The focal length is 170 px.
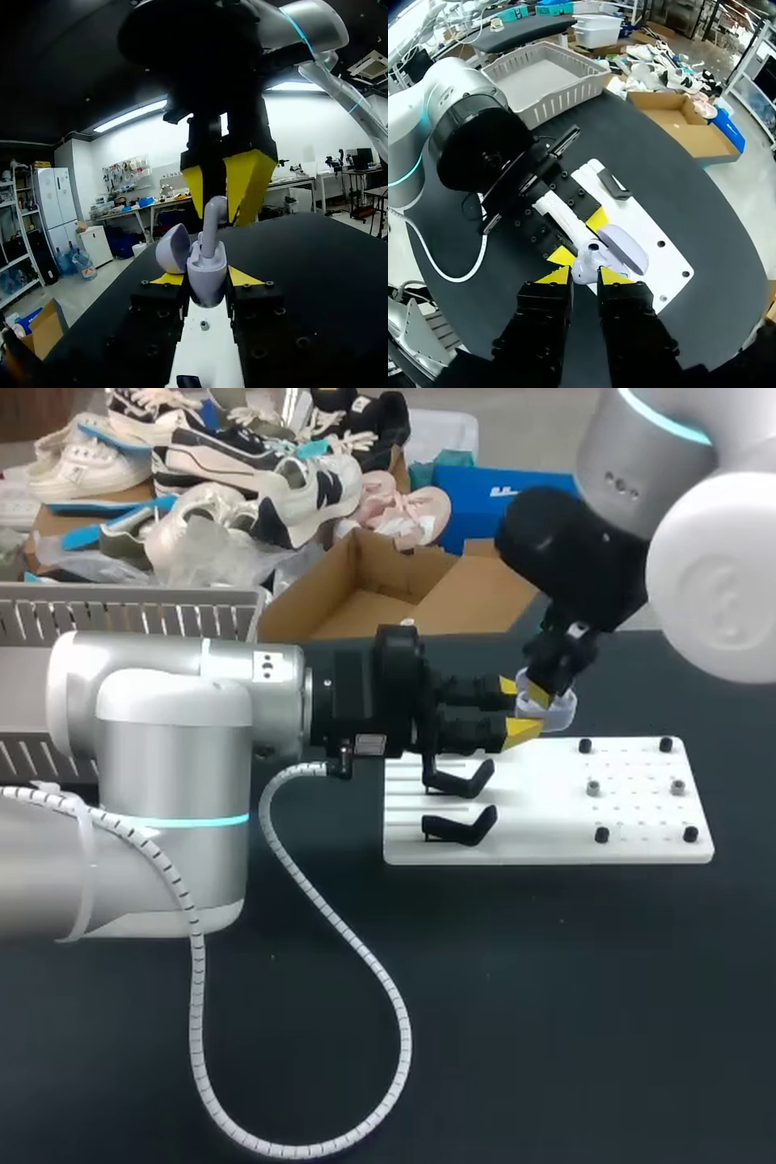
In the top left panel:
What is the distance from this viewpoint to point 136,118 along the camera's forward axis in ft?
10.578

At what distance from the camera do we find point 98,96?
2.747 m

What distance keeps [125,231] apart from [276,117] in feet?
12.141

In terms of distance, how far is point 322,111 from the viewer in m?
2.552

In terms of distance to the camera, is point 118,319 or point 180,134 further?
point 180,134

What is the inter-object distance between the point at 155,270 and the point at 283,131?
324.8 centimetres

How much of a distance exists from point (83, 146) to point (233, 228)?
3956mm

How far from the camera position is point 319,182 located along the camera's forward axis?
8.152 ft

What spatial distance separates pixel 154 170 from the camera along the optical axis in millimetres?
3211

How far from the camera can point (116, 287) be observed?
351 millimetres

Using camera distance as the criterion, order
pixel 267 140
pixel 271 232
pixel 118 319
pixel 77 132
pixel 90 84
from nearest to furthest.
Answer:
pixel 267 140 < pixel 118 319 < pixel 271 232 < pixel 90 84 < pixel 77 132

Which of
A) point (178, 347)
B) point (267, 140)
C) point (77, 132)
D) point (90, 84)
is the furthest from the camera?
point (77, 132)

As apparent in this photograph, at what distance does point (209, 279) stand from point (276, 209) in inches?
108.67

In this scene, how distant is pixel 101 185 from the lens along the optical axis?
135.62 inches

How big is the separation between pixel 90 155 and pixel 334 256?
4.372 m

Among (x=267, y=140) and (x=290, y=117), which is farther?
(x=290, y=117)

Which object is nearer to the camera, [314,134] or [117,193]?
[314,134]

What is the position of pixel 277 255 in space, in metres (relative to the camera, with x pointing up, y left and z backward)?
(-0.145, -0.195, -0.347)

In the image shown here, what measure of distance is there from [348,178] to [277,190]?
169.4 centimetres

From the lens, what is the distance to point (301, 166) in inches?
90.98

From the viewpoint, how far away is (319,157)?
103.07 inches

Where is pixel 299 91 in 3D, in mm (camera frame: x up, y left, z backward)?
(2239, -2160, -2634)

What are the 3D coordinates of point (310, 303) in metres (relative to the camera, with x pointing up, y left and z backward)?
(-0.164, -0.171, -0.172)
